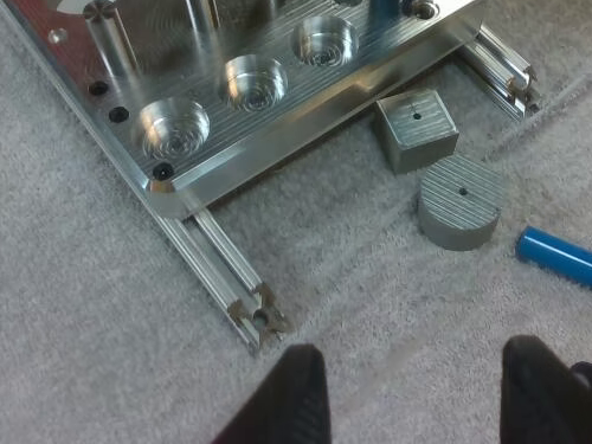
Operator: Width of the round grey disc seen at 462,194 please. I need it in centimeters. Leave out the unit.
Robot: 4.4
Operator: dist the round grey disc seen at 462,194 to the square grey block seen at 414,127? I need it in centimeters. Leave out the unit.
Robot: 5.1
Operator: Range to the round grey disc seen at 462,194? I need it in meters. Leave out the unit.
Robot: 0.398
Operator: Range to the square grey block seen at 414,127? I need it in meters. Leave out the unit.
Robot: 0.419
